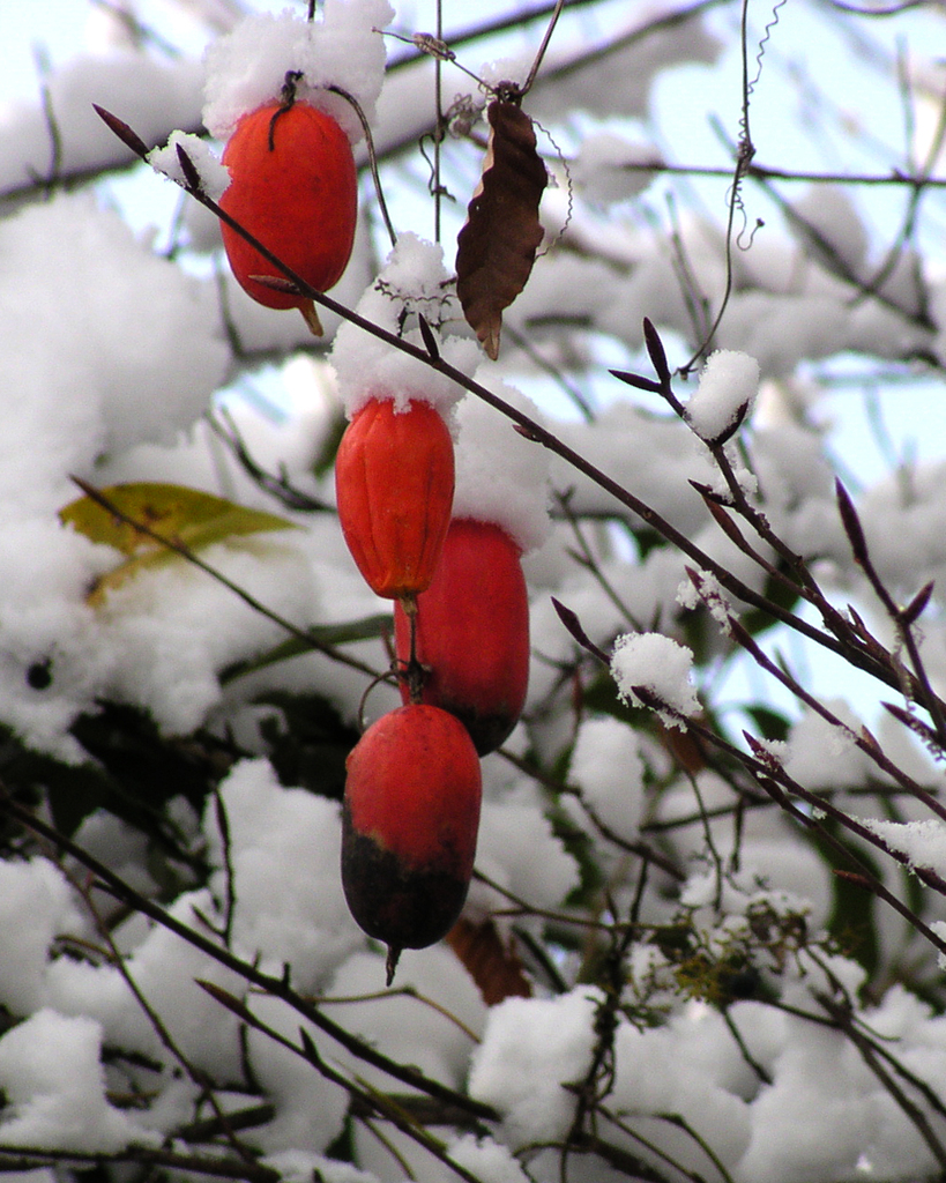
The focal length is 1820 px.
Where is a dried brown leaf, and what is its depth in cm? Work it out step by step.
Pixel: (501, 224)
Endpoints: (490, 356), (518, 105)
Size in the image = √((518 - 490)² + (356 - 105)²) = 253 px
True size ≈ 5.9 cm
Depth = focal length × true size / size in the image = 1820 × 5.9 / 253 = 42.4 cm
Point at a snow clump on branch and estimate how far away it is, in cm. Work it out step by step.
Pixel: (655, 675)
Endpoints: (619, 637), (693, 715)
Size in the image = √((693 - 619)² + (715 - 637)²) = 108 px
True size ≈ 2.6 cm
Depth = focal length × true size / size in the image = 1820 × 2.6 / 108 = 43.8 cm
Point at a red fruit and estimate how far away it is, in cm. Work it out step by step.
Pixel: (410, 827)
Endpoints: (389, 974), (419, 704)
Size in the image = √((419 - 389)² + (974 - 704)²) = 272 px
True size ≈ 6.4 cm
Depth = focal length × true size / size in the image = 1820 × 6.4 / 272 = 42.8 cm
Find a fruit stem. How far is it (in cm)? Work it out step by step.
Pixel: (411, 660)
Endpoints: (409, 592), (415, 705)
Size in the image = √((415 - 409)² + (705 - 592)²) = 113 px
True size ≈ 2.8 cm
Depth = focal length × true size / size in the image = 1820 × 2.8 / 113 = 45.1 cm
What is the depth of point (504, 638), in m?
0.458
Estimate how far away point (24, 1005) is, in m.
0.648
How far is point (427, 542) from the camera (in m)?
0.437
